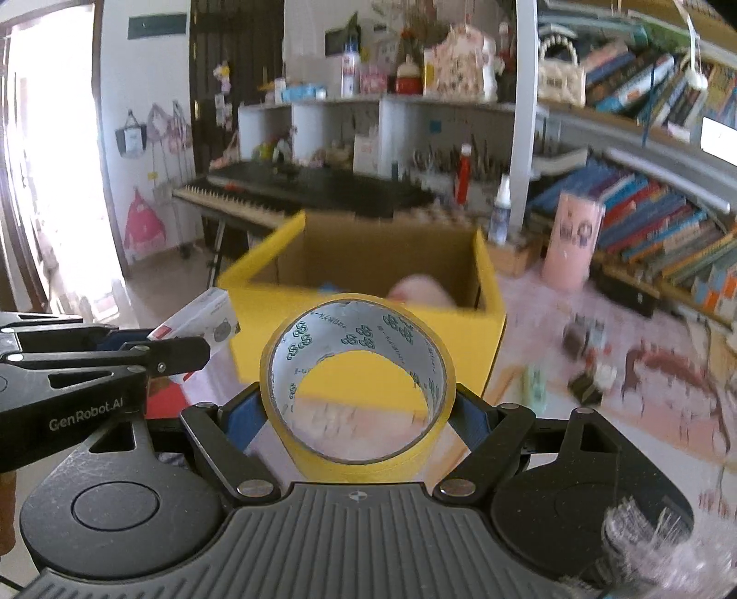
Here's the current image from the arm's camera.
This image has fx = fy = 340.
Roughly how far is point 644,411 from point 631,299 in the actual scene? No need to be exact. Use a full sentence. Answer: A straight line from point 644,411 to point 631,299 would be 26 centimetres long.
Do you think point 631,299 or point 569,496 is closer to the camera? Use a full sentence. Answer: Of the two, point 631,299 and point 569,496, the one nearest the camera is point 569,496.
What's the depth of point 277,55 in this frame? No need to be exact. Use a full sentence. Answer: The range from the camera to point 277,55 is 127 centimetres.
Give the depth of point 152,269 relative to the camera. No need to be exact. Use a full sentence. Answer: From the viewpoint of this photo, point 152,269 is 223 centimetres away.
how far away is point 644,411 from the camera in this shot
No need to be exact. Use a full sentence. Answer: The distance between the lens and point 644,411 is 28 centimetres.
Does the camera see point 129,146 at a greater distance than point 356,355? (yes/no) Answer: Yes.
